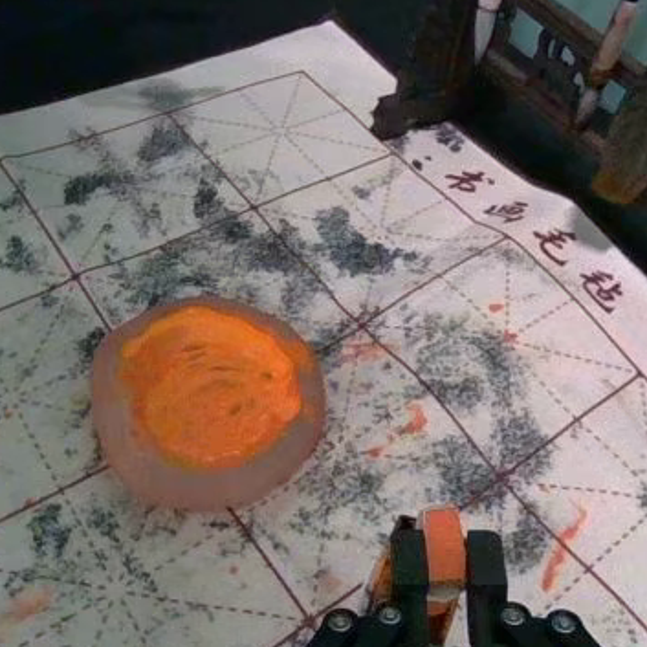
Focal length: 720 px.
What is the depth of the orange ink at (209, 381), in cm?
30.5
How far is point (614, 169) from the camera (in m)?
0.33
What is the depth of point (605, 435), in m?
0.33
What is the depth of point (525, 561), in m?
0.28
